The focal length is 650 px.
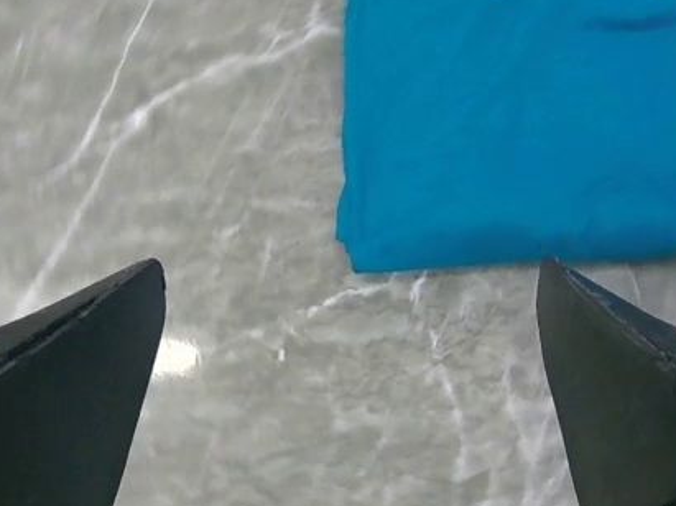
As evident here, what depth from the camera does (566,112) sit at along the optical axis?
40.6 centimetres

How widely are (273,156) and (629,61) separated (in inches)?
9.66

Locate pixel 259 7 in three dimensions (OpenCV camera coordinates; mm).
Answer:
(-57, -177, 457)

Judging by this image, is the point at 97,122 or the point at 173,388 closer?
the point at 173,388

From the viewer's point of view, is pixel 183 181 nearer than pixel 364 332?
No

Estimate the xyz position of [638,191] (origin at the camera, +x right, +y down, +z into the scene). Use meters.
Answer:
(0.180, -0.037, 0.377)

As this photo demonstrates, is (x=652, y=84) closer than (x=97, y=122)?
Yes

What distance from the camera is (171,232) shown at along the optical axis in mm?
411

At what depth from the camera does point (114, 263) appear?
0.41m

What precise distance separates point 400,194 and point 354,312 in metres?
0.08

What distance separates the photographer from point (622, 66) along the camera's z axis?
41.3cm

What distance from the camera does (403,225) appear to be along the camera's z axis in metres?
0.39

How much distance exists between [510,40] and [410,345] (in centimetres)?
21.8

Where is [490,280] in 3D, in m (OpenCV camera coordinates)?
(0.095, 0.017, 0.399)

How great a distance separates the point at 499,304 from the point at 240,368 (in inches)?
6.25

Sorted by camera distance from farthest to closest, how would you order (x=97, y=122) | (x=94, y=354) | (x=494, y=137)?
1. (x=97, y=122)
2. (x=494, y=137)
3. (x=94, y=354)

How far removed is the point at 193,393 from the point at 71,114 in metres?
0.20

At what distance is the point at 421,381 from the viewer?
38.4 centimetres

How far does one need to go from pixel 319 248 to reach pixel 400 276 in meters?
0.05

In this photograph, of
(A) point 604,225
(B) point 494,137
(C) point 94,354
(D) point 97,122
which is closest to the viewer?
(C) point 94,354

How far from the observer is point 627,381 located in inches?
3.79

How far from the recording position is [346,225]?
401 mm

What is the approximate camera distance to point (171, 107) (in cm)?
43.5
